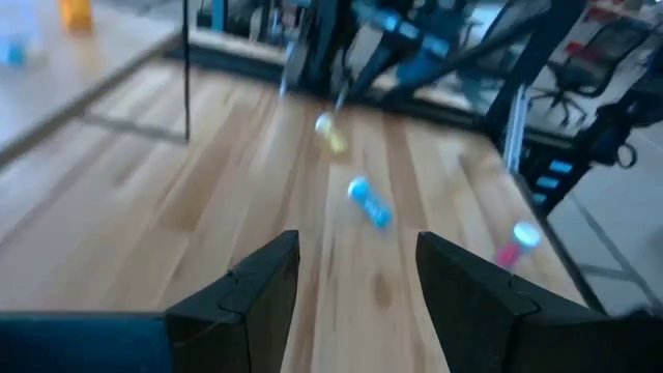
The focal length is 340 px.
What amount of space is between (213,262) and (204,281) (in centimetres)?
2.1

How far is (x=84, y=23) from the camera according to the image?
29.4 centimetres

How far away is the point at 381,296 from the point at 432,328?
5.5cm

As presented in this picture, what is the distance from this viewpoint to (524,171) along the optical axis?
28.07 inches

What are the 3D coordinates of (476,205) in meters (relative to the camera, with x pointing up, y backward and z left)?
(-0.023, -0.486, -0.207)

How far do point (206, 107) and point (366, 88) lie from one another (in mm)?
293

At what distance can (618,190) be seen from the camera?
104.36 inches

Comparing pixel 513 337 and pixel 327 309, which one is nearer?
pixel 513 337

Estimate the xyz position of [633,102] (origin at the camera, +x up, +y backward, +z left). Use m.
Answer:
(0.163, -0.620, -0.560)

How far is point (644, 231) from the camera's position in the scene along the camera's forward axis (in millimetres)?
2288

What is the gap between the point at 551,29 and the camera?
0.539 m

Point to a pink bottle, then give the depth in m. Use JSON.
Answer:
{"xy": [515, 244], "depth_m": 0.369}

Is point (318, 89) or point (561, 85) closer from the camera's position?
point (318, 89)

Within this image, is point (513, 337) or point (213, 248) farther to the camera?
point (213, 248)

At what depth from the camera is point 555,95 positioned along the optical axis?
3516mm

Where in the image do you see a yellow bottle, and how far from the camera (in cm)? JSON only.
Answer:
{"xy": [329, 133], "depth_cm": 51.7}

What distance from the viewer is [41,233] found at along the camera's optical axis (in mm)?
297

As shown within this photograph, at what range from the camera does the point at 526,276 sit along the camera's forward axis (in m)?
0.399

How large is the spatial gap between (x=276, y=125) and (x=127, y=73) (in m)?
0.268
